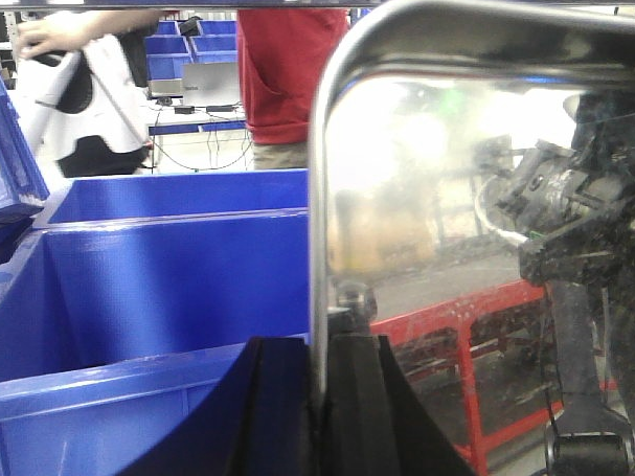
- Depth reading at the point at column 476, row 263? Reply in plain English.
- I'd say 17.3 centimeters.
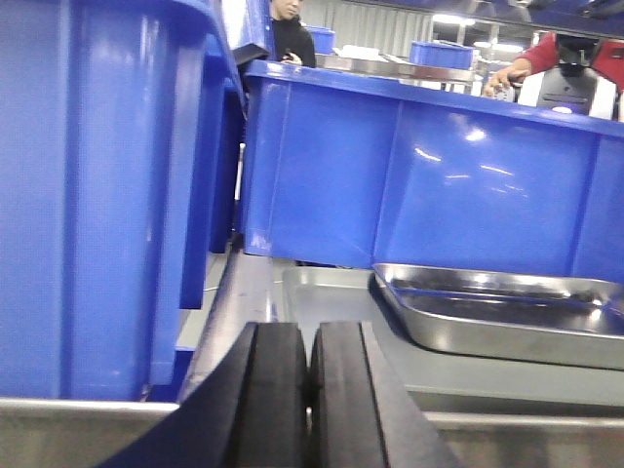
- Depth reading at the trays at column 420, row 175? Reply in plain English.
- I'd say 45.4 centimeters.
